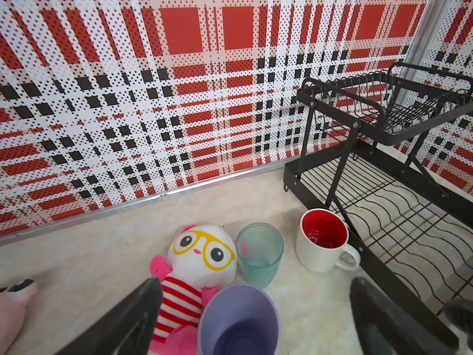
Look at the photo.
**Should the gripper translate right or left in the image frame to increase separation from the rack seen at (344, 119)?**
left

**Of the lavender cup seen at (239, 319) and the white red-lined mug seen at (322, 239), which one is farther from the gripper's fingertips?**
white red-lined mug

**If the robot picked up the rack seen at (344, 119) and carried it over to the white red-lined mug seen at (322, 239), would it move up or down in the image?**
down

**Is the gripper's fingertip position past the rack seen at (344, 119) after moving 20 inches forward? Write 1 for yes and 0 for no.**
1

